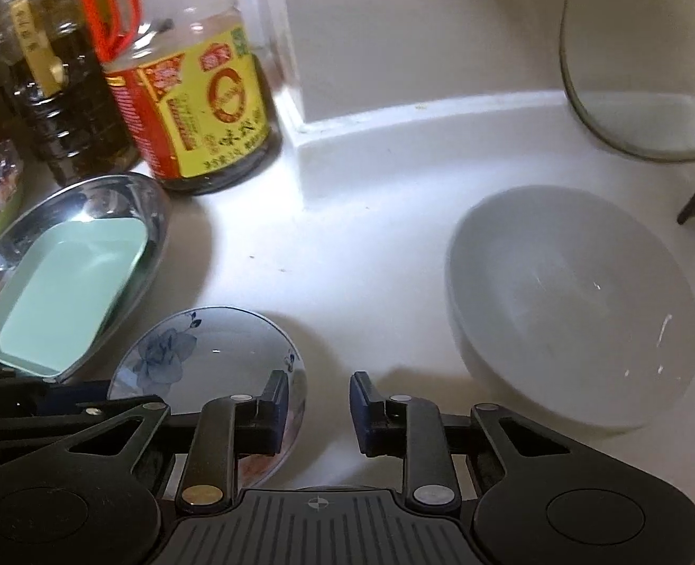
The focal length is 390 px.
Please tell me whether the spot at pixel (526, 174) or the spot at pixel (458, 78) is farther from the camera.
=> the spot at pixel (526, 174)
Please tell me whether the spot at pixel (580, 111) or the spot at pixel (373, 483) is farther from the camera.
=> the spot at pixel (580, 111)
How far off is the spot at pixel (87, 88) from whoever took this picture?
=> 275 millimeters
I need the actual distance from the spot at pixel (526, 174) to the spot at pixel (580, 111), not the on-screen one.
=> 78 millimeters
How far does the spot at pixel (505, 115) sit from the spot at pixel (373, 483)?
=> 257 millimeters
